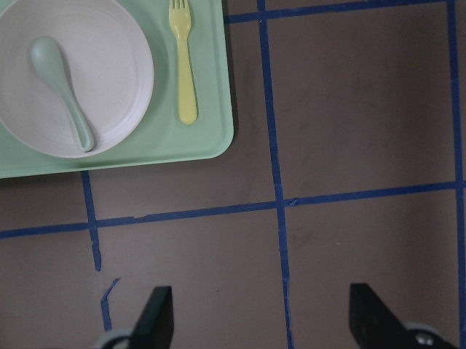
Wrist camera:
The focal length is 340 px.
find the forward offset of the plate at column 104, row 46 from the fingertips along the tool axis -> Approx. 27.5 centimetres.
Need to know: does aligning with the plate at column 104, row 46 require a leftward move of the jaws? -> Yes.
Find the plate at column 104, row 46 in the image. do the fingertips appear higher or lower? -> Lower.
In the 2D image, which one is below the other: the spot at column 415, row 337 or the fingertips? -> The spot at column 415, row 337.
